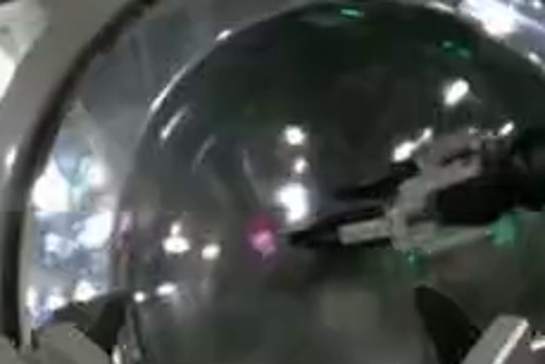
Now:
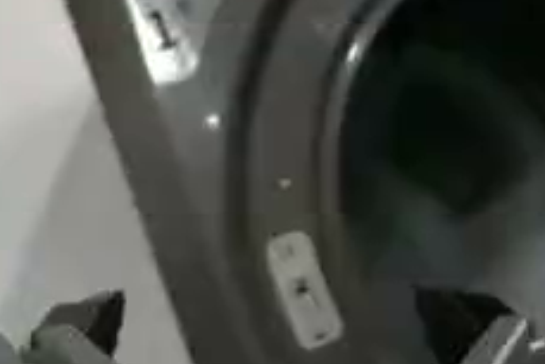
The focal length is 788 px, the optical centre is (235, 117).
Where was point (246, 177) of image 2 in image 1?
[18, 280]
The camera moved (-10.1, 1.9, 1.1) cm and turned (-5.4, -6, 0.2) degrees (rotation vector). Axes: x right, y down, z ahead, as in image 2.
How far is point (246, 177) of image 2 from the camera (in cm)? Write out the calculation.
Match in image 1: (18, 280)
Lens distortion: small
Without the rotation = (18, 280) rotated by (5.4, 6, -0.2) degrees = (108, 202)
Disparity in x = 108 − 246 = -138 px
Pixels from centre = 108 − 235 = -127 px
Depth = (focal length × move right − pixels from centre × move ahead) / disparity = (788 × (-10.1) − (-127) × 1.1) / (-138) = (-7958.8 − (-139.7)) / (-138) = -7819.1 / (-138) = 56.7 cm
